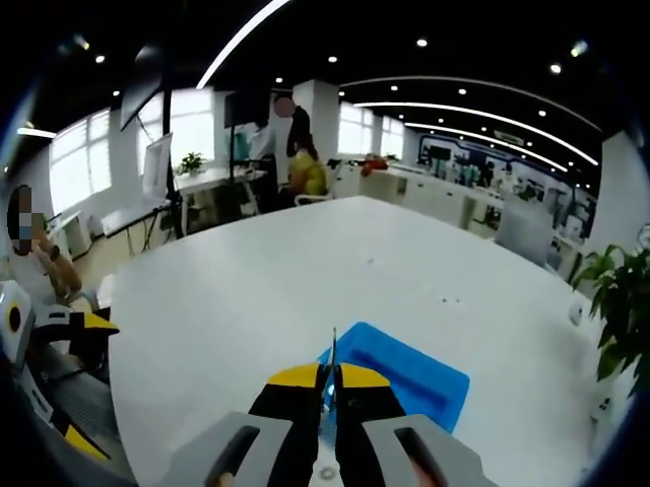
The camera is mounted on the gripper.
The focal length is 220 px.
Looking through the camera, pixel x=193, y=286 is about 38.6 centimeters away.
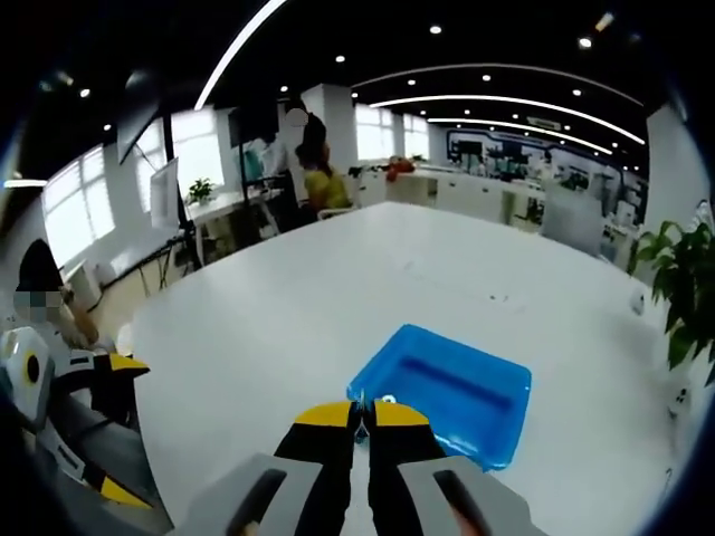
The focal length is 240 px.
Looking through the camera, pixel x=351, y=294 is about 44.1 centimeters away.
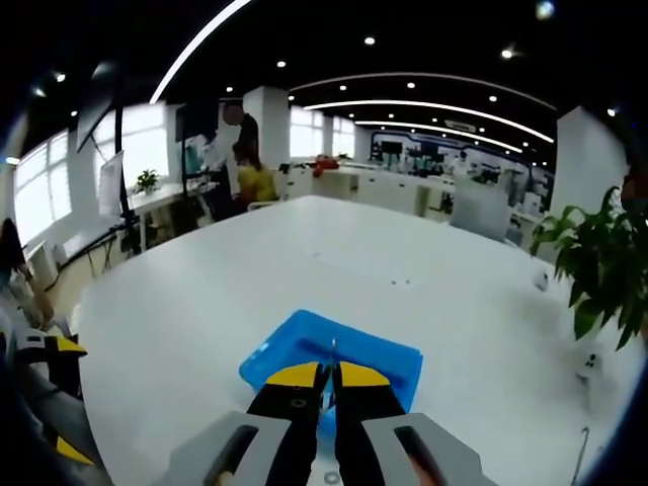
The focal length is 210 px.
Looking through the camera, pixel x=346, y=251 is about 54.8 centimeters away.
